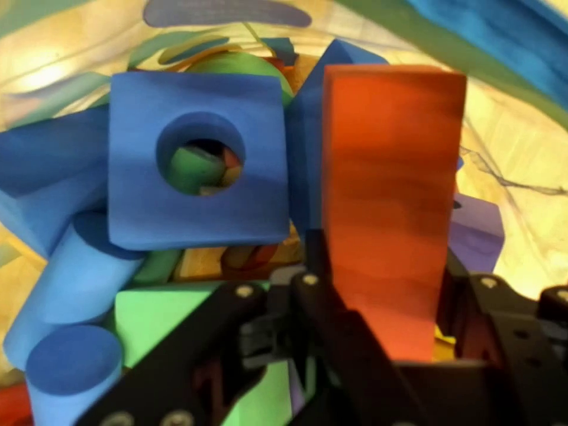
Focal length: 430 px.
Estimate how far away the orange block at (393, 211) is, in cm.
13.4
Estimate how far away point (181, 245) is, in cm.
20.0
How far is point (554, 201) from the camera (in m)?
0.390
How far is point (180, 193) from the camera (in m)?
0.195
